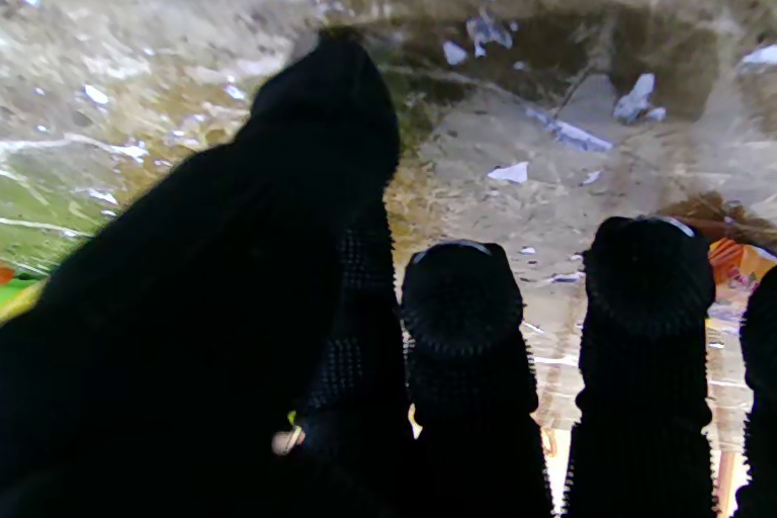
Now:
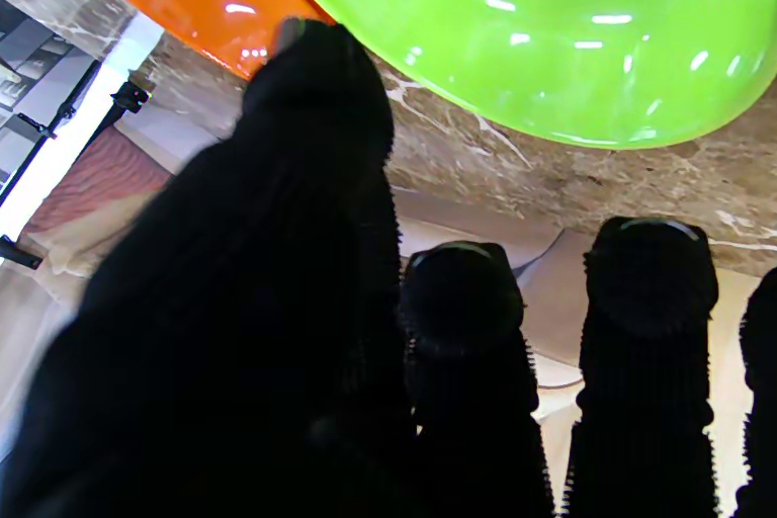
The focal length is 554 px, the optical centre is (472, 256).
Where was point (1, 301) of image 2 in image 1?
out of view
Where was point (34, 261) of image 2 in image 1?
out of view
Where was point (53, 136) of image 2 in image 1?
out of view
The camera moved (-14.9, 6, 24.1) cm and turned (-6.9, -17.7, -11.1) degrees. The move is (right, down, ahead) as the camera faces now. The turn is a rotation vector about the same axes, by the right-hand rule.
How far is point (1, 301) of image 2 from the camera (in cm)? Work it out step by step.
Match in image 1: out of view, so can't triangulate
Depth: about 74.7 cm
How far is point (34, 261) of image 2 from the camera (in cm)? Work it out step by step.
Match in image 1: out of view, so can't triangulate
Depth: about 72.0 cm
